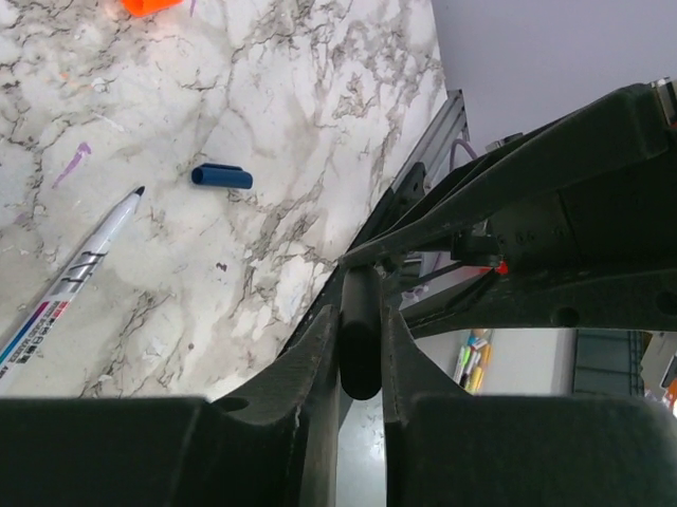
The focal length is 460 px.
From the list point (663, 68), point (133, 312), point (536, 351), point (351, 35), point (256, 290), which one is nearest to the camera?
point (133, 312)

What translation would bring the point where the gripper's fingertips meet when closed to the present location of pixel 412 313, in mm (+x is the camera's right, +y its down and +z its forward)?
(22, 3, 34)

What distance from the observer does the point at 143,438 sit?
0.112 feet

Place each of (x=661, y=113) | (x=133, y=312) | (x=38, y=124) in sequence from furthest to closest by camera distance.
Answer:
(x=133, y=312), (x=38, y=124), (x=661, y=113)

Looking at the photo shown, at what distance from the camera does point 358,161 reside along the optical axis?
1.504ft

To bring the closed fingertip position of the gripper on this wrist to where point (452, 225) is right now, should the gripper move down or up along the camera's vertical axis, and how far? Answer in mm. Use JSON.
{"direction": "up", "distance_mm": 31}

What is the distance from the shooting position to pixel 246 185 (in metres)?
0.308

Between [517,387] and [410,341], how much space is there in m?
2.724

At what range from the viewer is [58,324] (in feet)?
0.721

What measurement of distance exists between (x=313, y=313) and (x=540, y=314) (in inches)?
10.41

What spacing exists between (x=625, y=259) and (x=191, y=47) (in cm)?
25.7

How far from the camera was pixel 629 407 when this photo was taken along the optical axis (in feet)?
0.104

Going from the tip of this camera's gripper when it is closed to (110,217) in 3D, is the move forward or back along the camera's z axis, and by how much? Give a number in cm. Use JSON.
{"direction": "forward", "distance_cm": 8.4}

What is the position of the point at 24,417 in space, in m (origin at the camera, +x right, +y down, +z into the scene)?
(-0.023, 0.012, 0.036)

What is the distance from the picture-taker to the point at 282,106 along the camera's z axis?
353 millimetres

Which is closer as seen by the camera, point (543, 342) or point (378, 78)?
point (378, 78)

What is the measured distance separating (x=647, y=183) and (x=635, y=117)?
25mm

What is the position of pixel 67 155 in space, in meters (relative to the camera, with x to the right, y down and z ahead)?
(-0.122, -0.044, 0.220)

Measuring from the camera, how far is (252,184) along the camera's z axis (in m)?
0.311

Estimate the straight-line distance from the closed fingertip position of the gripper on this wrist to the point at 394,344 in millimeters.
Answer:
42

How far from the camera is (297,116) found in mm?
370

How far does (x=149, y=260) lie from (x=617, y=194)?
227mm

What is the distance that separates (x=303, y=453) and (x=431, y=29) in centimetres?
66.9

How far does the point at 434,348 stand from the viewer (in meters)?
0.670

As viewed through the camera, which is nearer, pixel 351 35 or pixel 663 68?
pixel 351 35

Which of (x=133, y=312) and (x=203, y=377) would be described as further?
(x=203, y=377)

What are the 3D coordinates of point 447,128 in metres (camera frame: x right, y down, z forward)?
(0.168, -0.192, 0.691)
